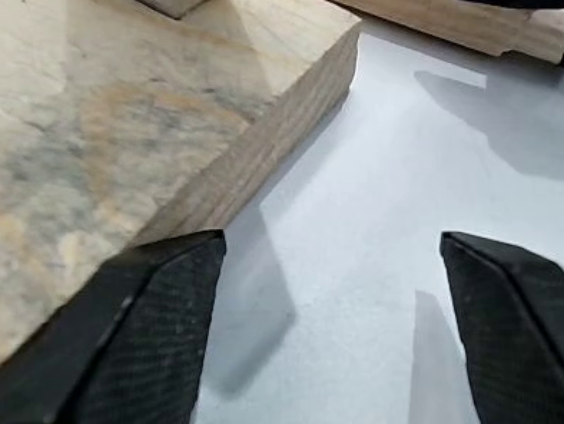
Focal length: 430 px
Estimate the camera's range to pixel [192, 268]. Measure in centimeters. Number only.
8.2
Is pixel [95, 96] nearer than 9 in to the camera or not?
yep
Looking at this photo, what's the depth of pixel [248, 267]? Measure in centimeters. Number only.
11.1
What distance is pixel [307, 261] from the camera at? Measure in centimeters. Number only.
11.3
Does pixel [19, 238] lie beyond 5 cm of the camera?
yep
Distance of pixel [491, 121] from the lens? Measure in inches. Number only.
5.7
